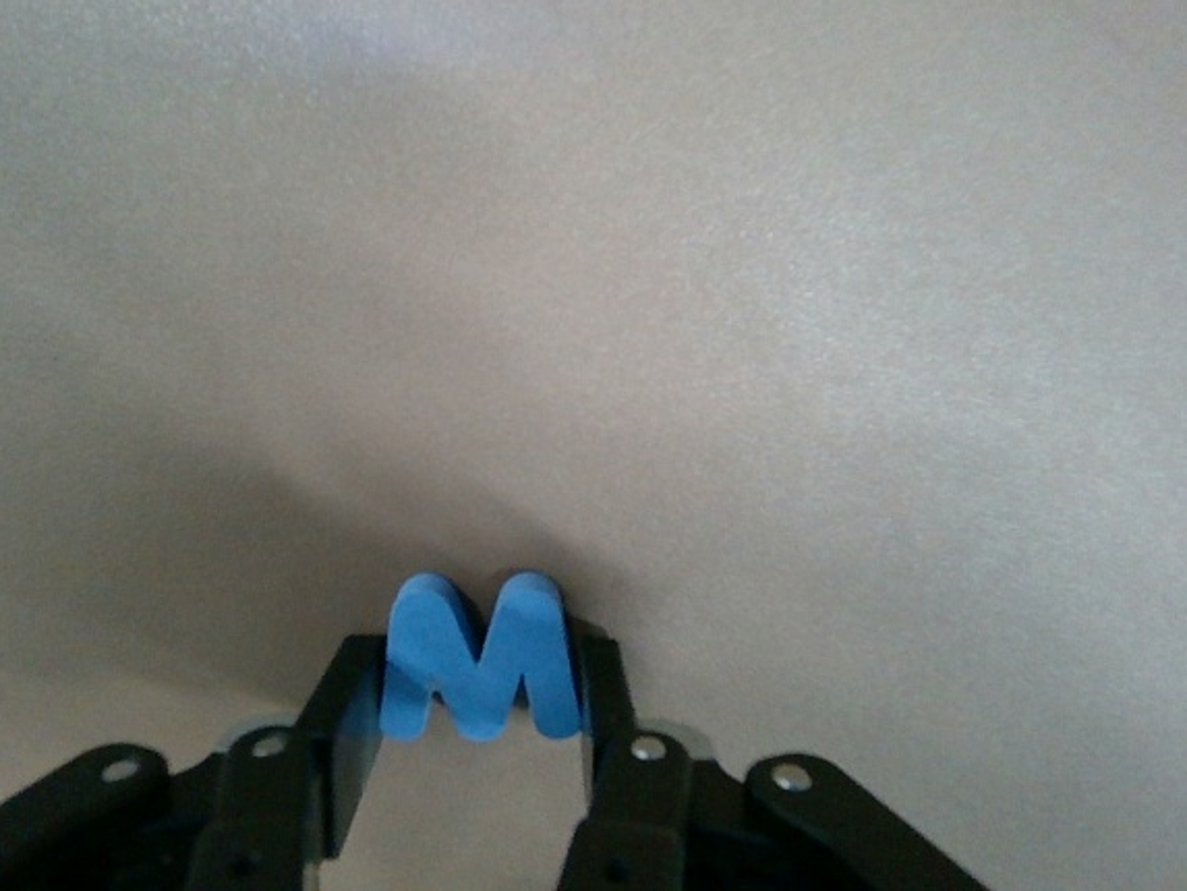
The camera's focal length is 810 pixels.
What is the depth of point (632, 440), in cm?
14.7
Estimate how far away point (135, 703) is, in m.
0.156
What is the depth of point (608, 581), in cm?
15.2
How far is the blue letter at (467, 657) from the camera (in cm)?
14.2
